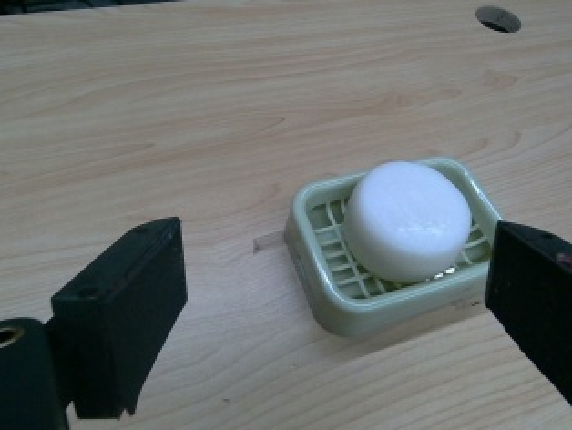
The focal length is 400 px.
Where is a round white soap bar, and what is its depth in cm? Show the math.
Position in the image: (407, 219)
Endpoints: (350, 195), (461, 250)
Span in the image = √((461 - 350)² + (250 - 195)²) = 124 px
Real span ≈ 6.3 cm
Distance from the camera = focal length · real span / span in the image = 400 · 6.3 / 124 = 20.3 cm
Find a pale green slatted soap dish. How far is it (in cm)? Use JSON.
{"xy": [332, 301], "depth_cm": 19.9}
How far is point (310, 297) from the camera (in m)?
0.222
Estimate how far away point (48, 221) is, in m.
0.238
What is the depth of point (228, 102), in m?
0.308
